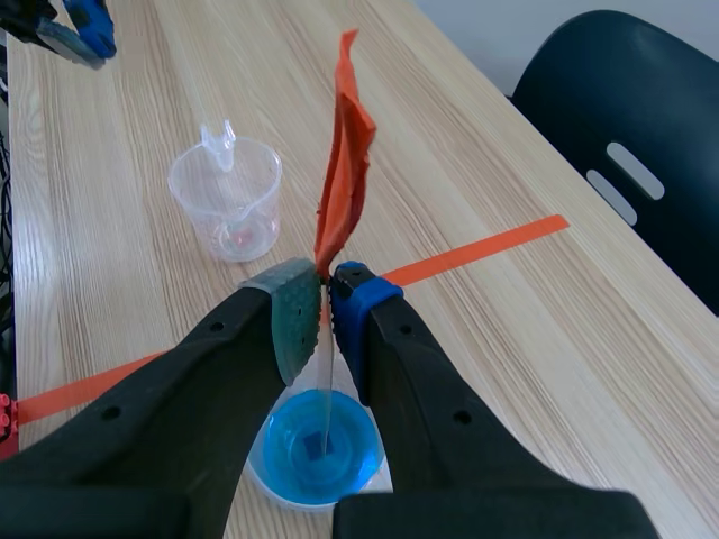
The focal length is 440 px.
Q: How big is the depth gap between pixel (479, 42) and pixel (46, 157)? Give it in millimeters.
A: 466
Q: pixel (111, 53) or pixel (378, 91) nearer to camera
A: pixel (111, 53)
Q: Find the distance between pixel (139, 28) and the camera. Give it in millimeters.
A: 634
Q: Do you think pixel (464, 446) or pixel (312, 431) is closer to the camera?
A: pixel (464, 446)
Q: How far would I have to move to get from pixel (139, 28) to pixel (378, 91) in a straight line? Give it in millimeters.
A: 370
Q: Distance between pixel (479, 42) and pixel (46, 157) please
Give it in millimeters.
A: 848
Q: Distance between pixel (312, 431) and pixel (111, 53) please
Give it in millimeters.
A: 277
